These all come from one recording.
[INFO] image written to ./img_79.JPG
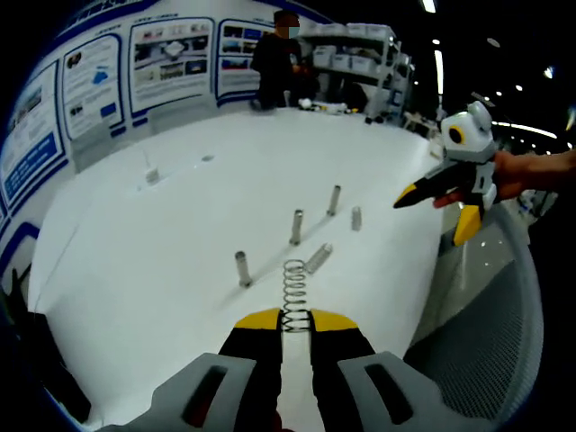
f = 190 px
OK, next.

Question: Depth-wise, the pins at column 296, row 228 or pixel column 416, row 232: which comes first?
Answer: pins at column 296, row 228

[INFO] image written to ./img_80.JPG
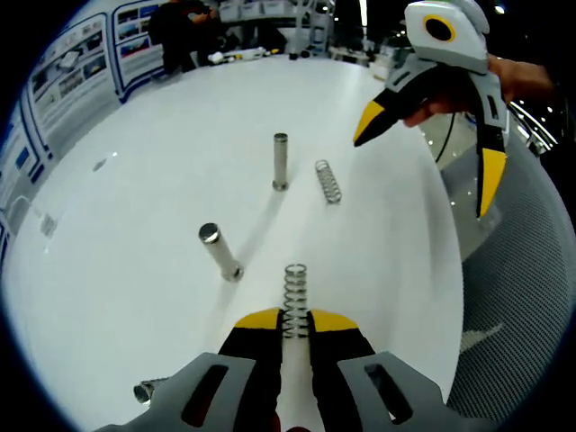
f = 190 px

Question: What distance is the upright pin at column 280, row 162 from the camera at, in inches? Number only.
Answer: 6.4

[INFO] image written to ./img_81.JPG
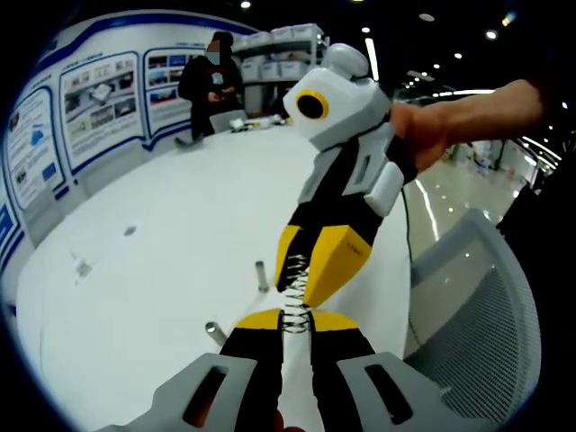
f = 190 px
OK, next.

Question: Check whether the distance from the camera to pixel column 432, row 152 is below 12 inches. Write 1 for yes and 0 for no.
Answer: 1

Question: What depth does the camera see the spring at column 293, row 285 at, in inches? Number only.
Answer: 4.8

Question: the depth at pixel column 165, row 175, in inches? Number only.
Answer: 24.5

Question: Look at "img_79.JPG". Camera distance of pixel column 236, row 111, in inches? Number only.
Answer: 84.1

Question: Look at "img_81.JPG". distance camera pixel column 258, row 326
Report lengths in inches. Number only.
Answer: 3.2

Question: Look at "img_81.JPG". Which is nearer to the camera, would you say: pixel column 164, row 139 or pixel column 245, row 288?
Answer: pixel column 245, row 288

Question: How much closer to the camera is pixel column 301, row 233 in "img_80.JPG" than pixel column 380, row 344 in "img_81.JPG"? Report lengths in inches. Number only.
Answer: 1.2

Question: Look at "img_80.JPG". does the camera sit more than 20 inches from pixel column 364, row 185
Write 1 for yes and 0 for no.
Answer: 0

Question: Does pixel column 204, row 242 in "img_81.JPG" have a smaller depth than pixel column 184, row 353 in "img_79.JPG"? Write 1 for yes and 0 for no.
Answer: 0

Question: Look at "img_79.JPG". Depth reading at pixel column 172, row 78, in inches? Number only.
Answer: 50.6

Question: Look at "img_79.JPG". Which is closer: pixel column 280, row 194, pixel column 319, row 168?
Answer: pixel column 280, row 194

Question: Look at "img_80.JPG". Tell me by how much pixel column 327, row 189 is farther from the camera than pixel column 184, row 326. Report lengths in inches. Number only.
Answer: 3.2

